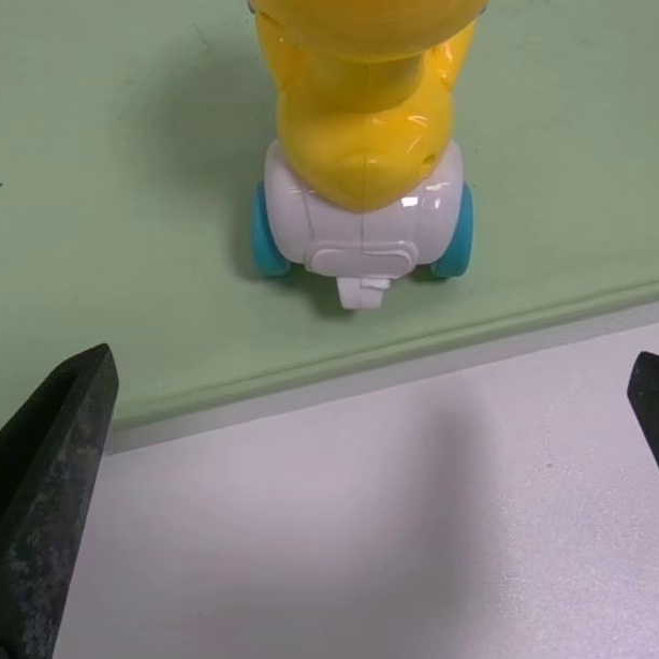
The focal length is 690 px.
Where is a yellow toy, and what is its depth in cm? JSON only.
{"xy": [364, 216], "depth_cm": 16.0}
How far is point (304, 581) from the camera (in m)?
0.17
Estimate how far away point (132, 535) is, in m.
0.18
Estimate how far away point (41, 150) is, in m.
0.21
